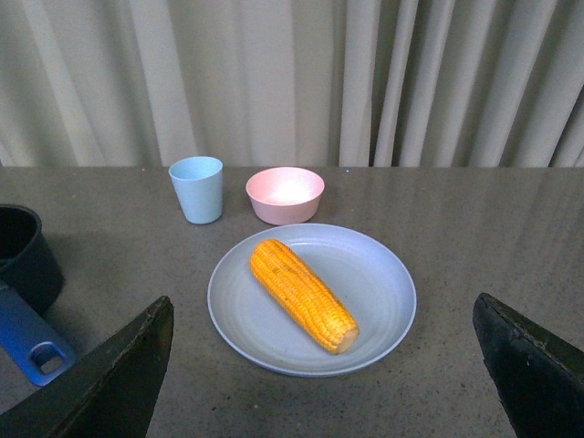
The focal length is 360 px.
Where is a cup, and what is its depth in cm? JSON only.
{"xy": [205, 168], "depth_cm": 55.6}
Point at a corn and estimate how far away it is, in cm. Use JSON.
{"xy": [290, 282], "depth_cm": 37.8}
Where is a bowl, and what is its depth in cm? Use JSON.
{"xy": [285, 195], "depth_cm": 60.0}
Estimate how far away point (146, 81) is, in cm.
62.3
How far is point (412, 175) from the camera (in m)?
0.69
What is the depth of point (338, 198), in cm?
61.4
